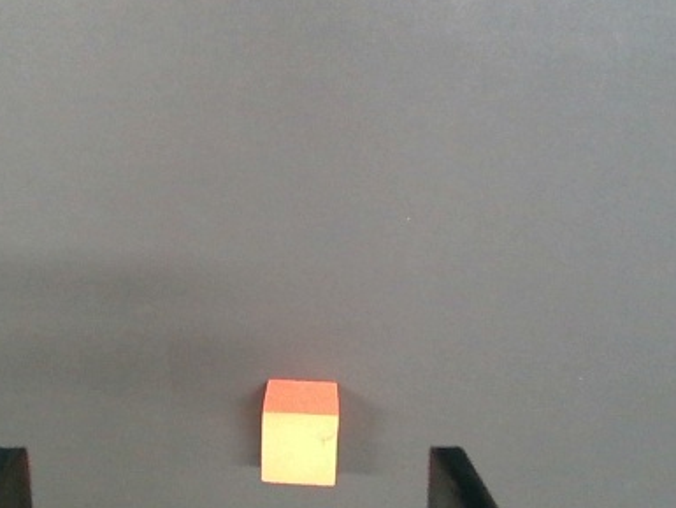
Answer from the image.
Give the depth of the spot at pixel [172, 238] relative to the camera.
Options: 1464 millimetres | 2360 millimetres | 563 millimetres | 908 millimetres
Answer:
563 millimetres
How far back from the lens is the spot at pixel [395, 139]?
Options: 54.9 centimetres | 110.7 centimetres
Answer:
54.9 centimetres
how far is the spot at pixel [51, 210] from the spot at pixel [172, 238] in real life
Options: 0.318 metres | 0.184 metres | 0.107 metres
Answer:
0.107 metres
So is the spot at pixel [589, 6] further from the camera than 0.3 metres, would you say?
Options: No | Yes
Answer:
Yes
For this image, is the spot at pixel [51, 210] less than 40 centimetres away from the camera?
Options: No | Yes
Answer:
No
